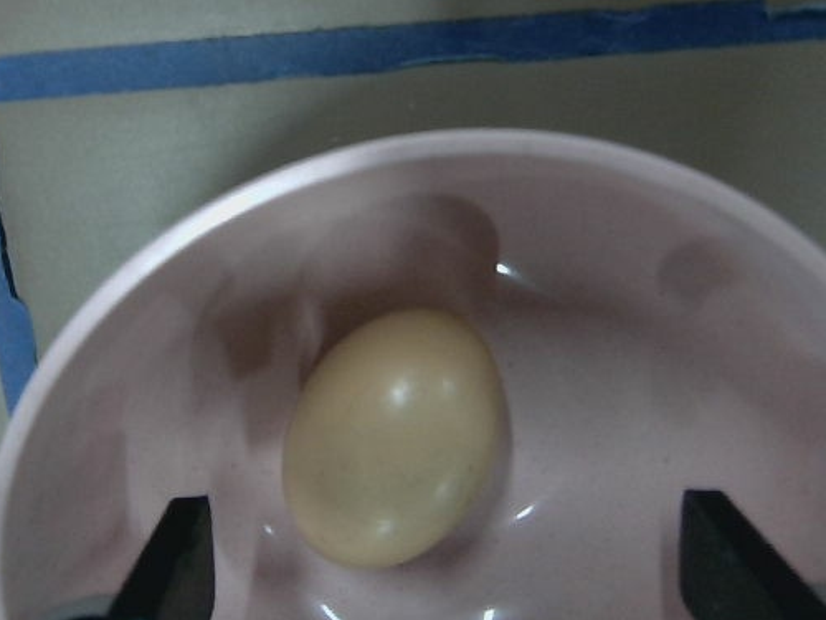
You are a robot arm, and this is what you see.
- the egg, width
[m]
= 0.041
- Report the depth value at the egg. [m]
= 0.147
